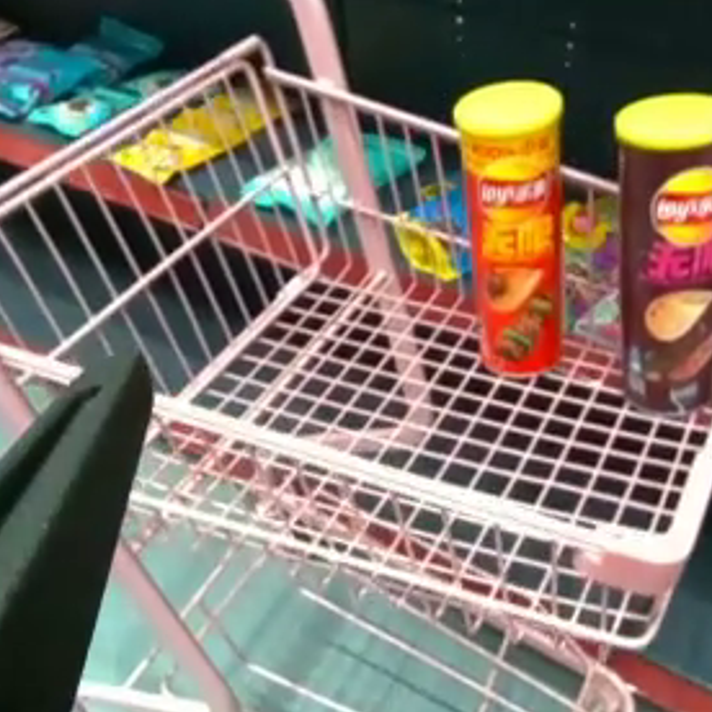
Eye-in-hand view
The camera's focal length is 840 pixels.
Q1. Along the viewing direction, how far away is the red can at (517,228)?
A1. 570 millimetres

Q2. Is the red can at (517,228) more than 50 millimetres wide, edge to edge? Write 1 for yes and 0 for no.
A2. 1

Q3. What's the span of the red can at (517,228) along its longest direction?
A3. 210 millimetres

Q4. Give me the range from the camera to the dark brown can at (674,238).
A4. 509 millimetres

